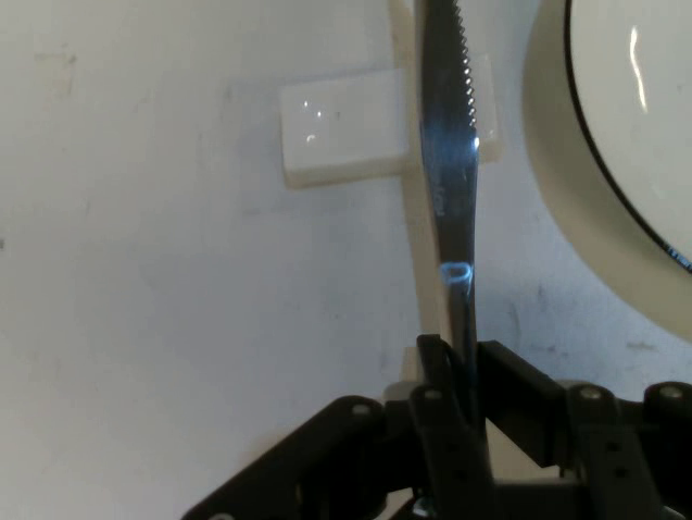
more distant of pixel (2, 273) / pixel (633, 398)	pixel (2, 273)
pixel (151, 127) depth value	255 mm
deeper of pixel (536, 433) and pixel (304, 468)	pixel (536, 433)
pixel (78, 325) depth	247 mm
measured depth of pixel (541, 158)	226 mm
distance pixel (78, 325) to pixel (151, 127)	80 mm
